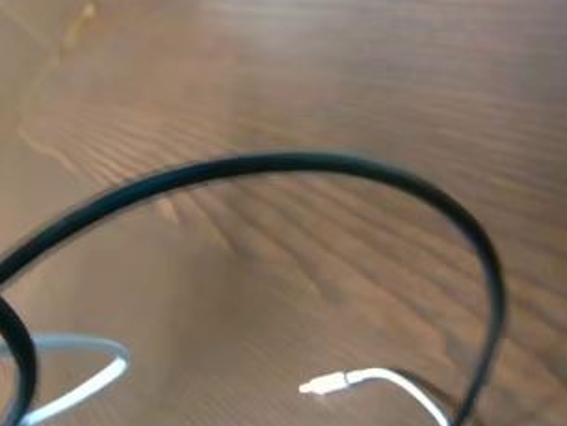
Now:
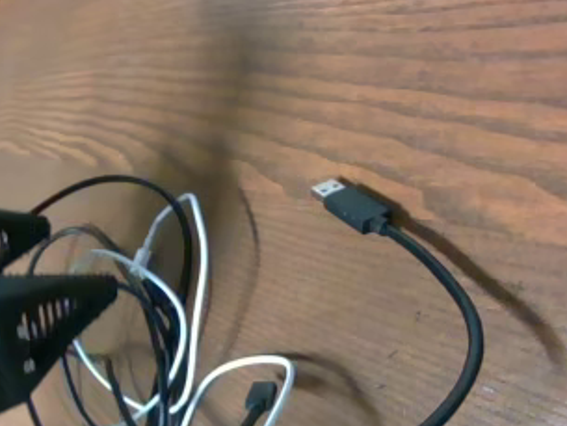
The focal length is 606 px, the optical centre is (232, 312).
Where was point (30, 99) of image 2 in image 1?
[93, 121]
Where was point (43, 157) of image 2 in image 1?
[91, 178]
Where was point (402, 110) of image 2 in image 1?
[445, 262]
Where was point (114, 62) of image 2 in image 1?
[187, 119]
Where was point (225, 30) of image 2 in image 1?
[302, 132]
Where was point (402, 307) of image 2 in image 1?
out of view
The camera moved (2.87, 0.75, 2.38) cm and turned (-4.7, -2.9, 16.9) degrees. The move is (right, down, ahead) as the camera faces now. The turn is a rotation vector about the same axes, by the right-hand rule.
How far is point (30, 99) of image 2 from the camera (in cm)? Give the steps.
Match in image 1: (93, 121)
Lens distortion: small
Corrected for the turn = (93, 121) rotated by (4.7, 2.9, -16.9) degrees = (64, 114)
Shift in x = 64 - 30 = 34 px
Pixels from centre = 64 - 232 = -168 px
Depth = (focal length · move right - pixels from centre · move ahead) / shift = (606 · 2.87 - (-168) · 2.38) / 34 = (1739.22 - (-399.84)) / 34 = 2139.06 / 34 = 62.9 cm
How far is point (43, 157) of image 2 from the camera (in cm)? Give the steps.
Match in image 1: (91, 178)
Lens distortion: small
Corrected for the turn = (91, 178) rotated by (4.7, 2.9, -16.9) degrees = (80, 171)
Shift in x = 80 - 43 = 37 px
Pixels from centre = 80 - 232 = -152 px
Depth = (focal length · move right - pixels from centre · move ahead) / shift = (606 · 2.87 - (-152) · 2.38) / 37 = (1739.22 - (-361.76)) / 37 = 2100.98 / 37 = 56.8 cm
